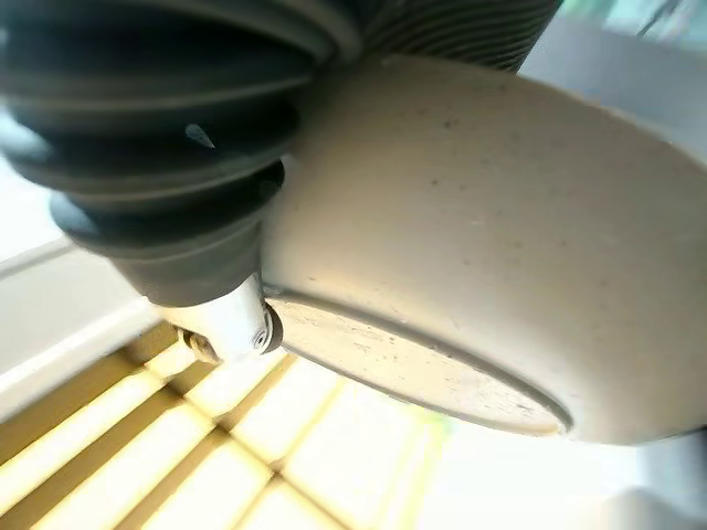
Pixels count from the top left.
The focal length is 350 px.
Operator: Between the surface at <66, 214> and the surface at <329, 279>, how far is it in cm?
Robot: About 8.4cm.
Operator: Who's farther from the camera here, the surface at <593, 112> or the surface at <479, 268>?
Robot: The surface at <479, 268>.
Operator: How much more distant than the surface at <605, 170> is the surface at <675, 401> in cm?
Robot: About 6.0cm.
